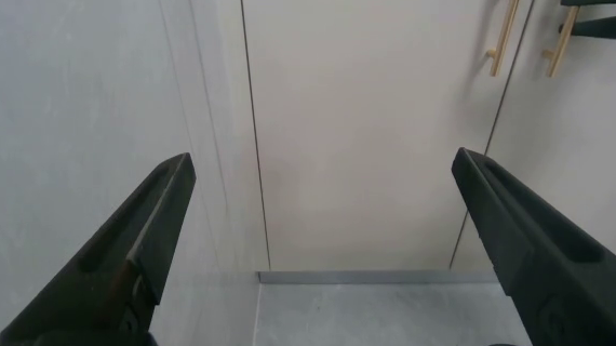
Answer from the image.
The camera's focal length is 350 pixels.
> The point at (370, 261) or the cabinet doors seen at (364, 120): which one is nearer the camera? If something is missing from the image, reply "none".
That would be the cabinet doors seen at (364, 120).
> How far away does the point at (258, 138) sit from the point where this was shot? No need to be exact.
The point at (258, 138) sits about 60 centimetres away.
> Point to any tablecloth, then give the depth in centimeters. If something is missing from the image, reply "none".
none
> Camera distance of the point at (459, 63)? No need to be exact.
About 54 centimetres.
